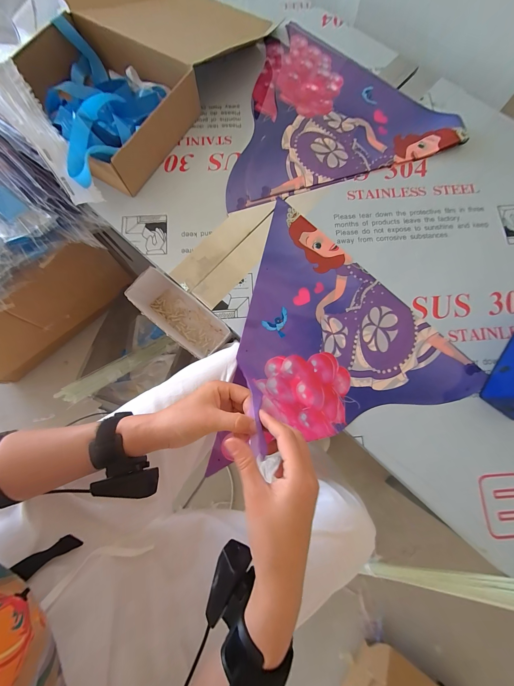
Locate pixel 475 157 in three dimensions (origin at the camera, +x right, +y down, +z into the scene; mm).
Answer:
(470, -400, 525)

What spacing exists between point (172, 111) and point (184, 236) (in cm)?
23.5

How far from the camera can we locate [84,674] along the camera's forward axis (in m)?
0.245

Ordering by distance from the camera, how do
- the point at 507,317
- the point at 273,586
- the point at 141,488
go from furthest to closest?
the point at 507,317, the point at 141,488, the point at 273,586

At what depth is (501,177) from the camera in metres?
0.522

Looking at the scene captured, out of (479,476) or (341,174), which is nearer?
(479,476)

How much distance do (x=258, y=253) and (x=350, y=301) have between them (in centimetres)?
20.0

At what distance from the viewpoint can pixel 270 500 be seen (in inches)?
8.31

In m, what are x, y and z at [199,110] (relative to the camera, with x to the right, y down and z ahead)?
(-0.124, -0.505, 0.530)

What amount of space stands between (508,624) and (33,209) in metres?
2.170

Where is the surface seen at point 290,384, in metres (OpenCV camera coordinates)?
(0.058, 0.072, 0.419)

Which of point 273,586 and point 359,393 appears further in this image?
point 359,393

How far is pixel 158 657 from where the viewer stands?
0.273 metres

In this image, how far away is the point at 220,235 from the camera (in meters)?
0.492

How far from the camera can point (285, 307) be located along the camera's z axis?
45.7cm

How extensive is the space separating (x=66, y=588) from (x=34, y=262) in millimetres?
585

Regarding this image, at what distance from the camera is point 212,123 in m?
0.539

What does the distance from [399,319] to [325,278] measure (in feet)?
0.512

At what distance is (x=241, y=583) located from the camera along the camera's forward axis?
229 mm

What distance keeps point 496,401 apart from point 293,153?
0.612m

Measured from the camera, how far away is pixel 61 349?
899mm

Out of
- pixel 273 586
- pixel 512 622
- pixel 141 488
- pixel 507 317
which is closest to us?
pixel 273 586
